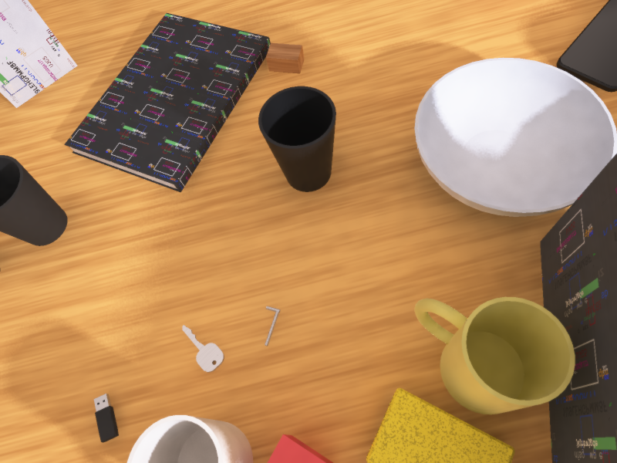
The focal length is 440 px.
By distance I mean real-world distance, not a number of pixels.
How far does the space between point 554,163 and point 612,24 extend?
21.2 centimetres

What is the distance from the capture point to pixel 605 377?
0.278m

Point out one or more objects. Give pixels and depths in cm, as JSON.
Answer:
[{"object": "hex key", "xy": [272, 324], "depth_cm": 41.3}, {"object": "book", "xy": [170, 100], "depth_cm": 53.0}, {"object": "cup", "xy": [301, 126], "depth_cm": 45.7}]

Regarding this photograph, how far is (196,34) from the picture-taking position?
57.5 centimetres

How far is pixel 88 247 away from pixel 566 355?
1.475 feet

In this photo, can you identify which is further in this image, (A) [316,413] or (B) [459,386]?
(A) [316,413]

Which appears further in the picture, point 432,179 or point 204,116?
point 204,116

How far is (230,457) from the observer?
0.309 m

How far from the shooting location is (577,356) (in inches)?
12.58

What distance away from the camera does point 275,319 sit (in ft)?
1.363

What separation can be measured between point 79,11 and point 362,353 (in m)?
0.627

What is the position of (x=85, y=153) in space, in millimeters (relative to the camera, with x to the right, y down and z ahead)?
(-260, -92, 520)

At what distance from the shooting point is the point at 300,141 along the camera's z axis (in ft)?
1.554

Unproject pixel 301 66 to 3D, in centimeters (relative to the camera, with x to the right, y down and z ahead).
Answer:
(-0.8, -20.4, 55.2)

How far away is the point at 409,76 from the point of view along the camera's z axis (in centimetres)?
52.6

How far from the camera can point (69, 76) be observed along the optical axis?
1.945 ft

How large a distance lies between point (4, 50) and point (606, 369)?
0.671 m

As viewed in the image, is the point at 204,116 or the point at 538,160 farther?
the point at 204,116
